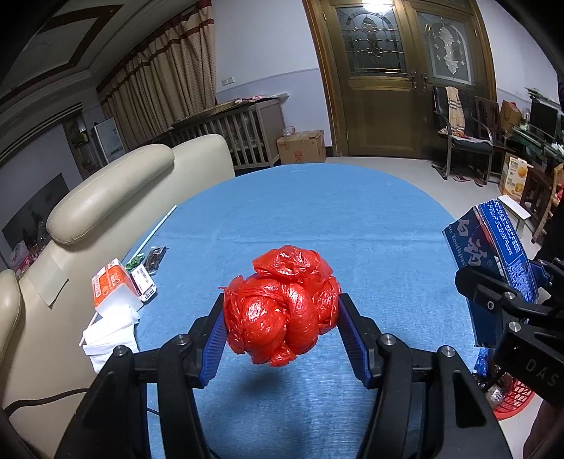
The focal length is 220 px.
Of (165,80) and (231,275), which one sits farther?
(165,80)

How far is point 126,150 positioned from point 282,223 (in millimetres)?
4250

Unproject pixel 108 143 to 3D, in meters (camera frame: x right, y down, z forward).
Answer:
(-3.082, -1.755, 2.639)

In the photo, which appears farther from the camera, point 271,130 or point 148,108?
point 148,108

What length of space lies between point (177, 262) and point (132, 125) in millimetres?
3885

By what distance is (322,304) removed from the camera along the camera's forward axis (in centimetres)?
10.2

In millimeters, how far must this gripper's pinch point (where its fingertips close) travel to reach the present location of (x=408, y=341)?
201

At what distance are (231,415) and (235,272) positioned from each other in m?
0.241

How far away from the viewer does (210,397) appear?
0.210 metres

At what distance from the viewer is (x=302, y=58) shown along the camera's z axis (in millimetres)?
1729

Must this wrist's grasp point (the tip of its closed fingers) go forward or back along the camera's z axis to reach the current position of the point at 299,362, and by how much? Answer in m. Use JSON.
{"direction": "forward", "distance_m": 0.103}

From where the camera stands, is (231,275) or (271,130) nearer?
(231,275)

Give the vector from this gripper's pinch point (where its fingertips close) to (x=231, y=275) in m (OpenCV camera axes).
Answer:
(-0.088, 0.024, 0.246)

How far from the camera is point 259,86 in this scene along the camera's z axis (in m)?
2.076

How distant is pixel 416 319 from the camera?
0.234 m

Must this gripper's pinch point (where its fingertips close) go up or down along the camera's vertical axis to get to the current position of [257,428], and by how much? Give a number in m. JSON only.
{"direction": "down", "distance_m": 0.170}

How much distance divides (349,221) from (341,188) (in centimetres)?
15.1

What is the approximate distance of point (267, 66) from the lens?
1.883m

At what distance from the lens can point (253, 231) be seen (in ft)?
1.534

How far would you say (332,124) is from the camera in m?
2.175

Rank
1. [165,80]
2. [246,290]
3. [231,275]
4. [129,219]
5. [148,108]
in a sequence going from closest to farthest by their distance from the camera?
[246,290] < [231,275] < [129,219] < [165,80] < [148,108]

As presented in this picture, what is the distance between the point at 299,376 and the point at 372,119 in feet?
8.485

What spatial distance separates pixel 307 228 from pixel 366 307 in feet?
0.704

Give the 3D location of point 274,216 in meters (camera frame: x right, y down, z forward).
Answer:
(-0.015, -0.058, 0.497)

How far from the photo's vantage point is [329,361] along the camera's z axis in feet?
0.740

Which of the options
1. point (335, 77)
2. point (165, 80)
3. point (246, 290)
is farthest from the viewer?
point (165, 80)

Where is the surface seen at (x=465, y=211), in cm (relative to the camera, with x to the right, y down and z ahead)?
(144.1, -24.2, 122.0)
